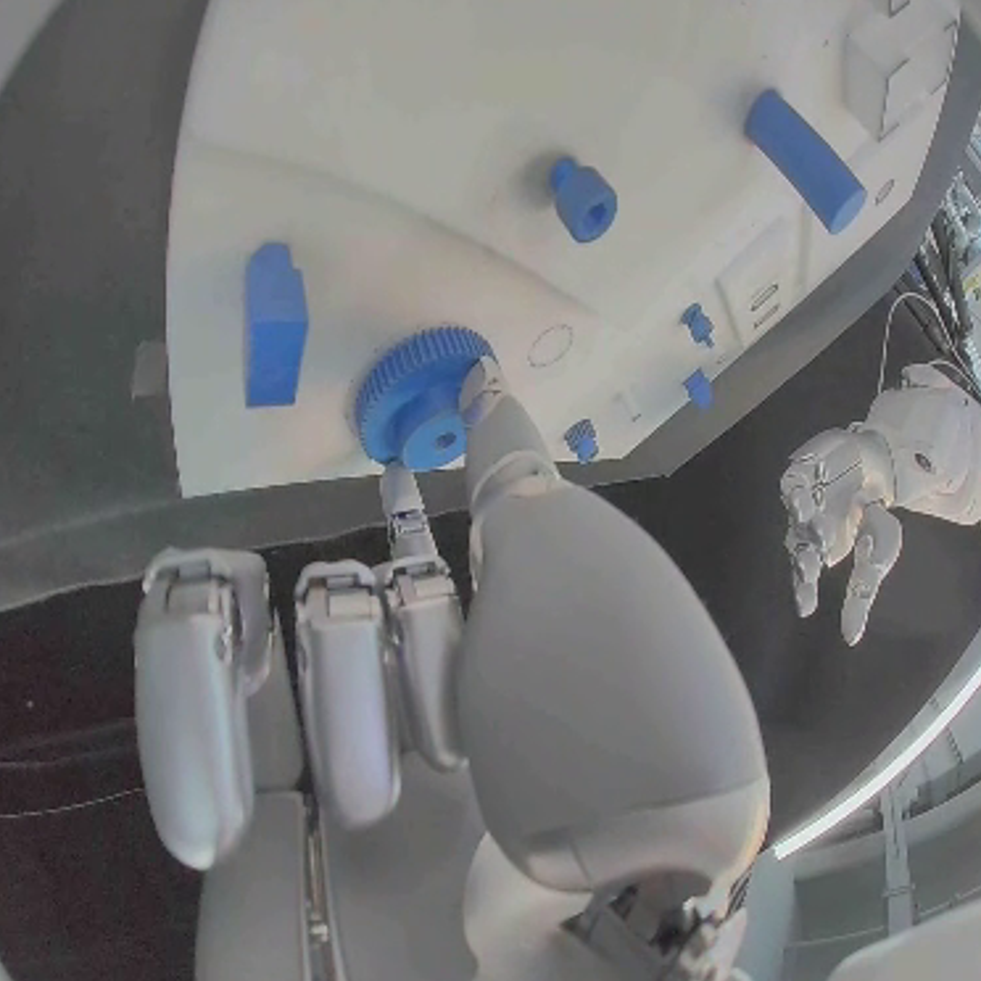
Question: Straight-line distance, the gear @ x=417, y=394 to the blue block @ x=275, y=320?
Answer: ~2.4 in

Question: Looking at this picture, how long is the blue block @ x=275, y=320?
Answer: ~1.2 in

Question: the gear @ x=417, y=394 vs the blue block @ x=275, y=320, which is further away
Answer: the gear

